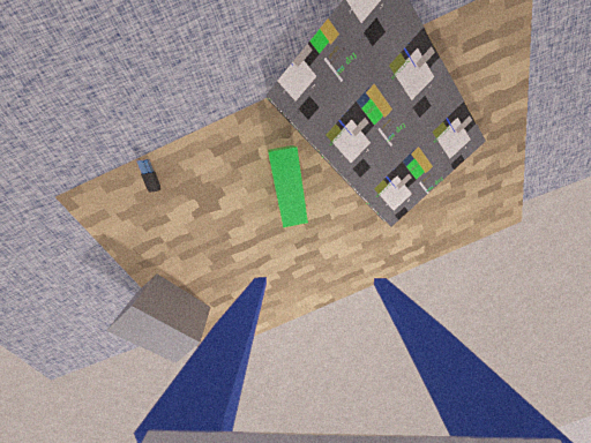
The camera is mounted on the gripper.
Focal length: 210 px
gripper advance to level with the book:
18.7 cm
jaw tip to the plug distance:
25.2 cm
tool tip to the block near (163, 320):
26.6 cm
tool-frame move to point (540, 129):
34.9 cm right; 9.7 cm up; 25.5 cm forward
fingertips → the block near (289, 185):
16.4 cm
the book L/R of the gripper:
Right
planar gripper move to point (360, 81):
5.7 cm right; 14.1 cm up
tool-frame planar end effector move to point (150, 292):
21.4 cm left; 11.7 cm down
